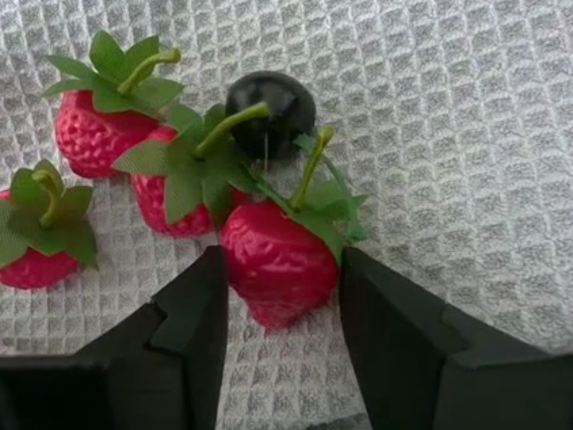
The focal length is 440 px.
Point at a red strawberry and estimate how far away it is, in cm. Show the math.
Position in the image: (282, 266)
Edges: (238, 206), (309, 309)
Span in pixels = sqrt((309 - 238)^2 + (309 - 206)^2) = 125 px
True span: about 2.9 cm
Depth = focal length * true span / span in pixels = 440 * 2.9 / 125 = 10.2 cm
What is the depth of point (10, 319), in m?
0.149
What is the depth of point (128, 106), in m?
0.126
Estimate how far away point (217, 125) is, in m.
0.115
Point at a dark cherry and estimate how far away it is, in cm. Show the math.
Position in the image: (270, 86)
Edges: (270, 71), (270, 159)
Span in pixels = 159 - 71 = 88 px
True span: about 2.3 cm
Depth = focal length * true span / span in pixels = 440 * 2.3 / 88 = 11.5 cm
